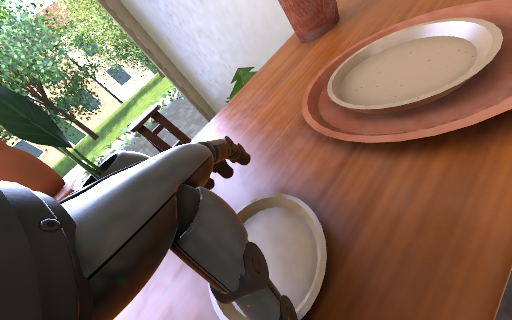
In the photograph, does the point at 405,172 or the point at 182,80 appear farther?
the point at 182,80

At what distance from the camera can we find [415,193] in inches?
5.57

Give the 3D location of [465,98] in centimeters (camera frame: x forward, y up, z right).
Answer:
(15.9, 4.9, 16.9)

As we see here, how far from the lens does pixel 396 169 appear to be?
15.9 cm

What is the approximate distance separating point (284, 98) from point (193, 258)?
11.94 inches

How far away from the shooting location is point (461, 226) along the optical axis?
118 millimetres

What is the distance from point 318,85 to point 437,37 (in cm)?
12.9

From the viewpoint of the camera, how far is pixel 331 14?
0.403 m

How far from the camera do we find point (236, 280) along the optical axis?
0.089m

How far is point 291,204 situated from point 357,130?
0.101 m

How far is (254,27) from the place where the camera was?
2.847 ft

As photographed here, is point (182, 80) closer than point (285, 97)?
No

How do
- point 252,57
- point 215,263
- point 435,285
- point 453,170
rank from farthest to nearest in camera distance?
point 252,57
point 453,170
point 435,285
point 215,263

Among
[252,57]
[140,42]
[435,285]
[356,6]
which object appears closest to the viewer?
[435,285]

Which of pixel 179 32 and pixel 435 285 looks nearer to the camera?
pixel 435 285

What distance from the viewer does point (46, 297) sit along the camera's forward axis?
3.8cm

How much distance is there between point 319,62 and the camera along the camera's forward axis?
0.352 metres

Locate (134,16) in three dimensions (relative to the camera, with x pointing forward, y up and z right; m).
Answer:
(1.571, 1.138, -0.964)

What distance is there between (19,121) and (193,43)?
1.310 m

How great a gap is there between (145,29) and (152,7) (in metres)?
0.427

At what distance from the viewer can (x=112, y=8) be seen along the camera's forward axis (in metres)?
1.503

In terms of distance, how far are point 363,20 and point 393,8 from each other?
46 millimetres

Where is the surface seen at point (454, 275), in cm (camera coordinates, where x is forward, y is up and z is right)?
(10.7, -6.2, 10.7)
